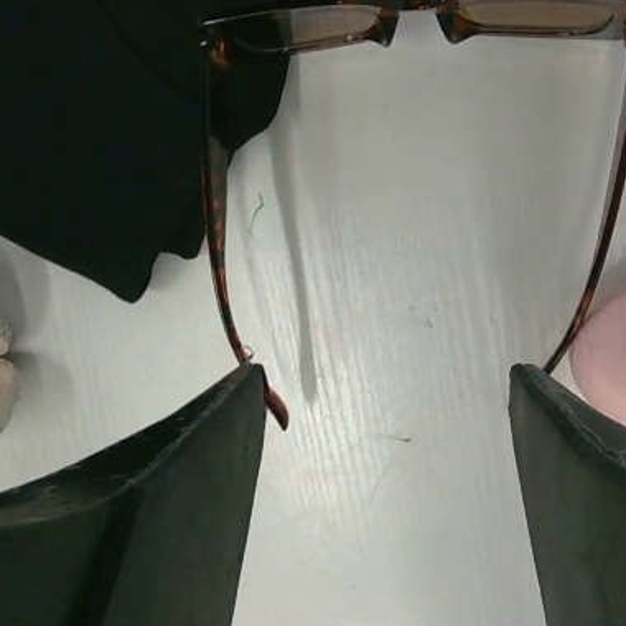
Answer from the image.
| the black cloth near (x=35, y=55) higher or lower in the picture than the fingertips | higher |
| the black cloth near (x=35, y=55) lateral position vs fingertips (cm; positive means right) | -13.9 |
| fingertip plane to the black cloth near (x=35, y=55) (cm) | 15.2 |
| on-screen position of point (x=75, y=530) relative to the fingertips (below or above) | below |
